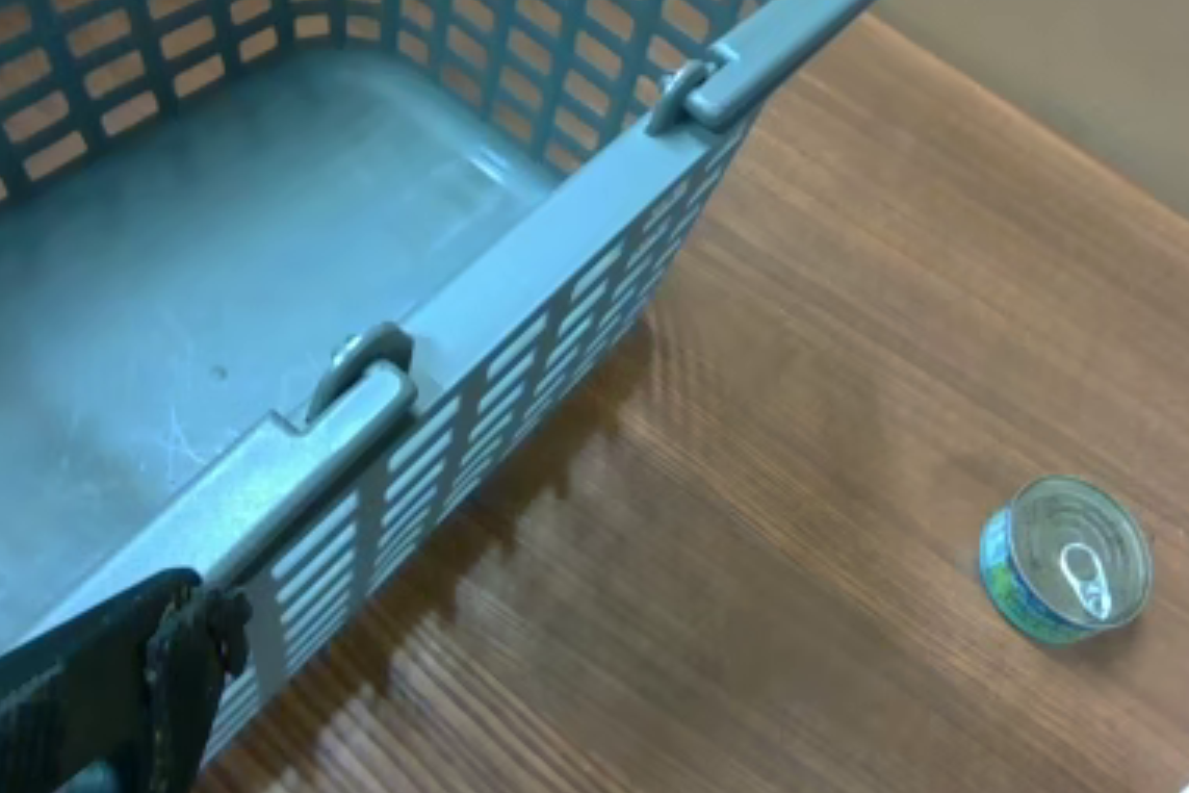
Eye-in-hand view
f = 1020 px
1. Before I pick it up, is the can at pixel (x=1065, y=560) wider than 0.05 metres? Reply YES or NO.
YES.
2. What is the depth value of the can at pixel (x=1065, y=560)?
Around 475 millimetres.
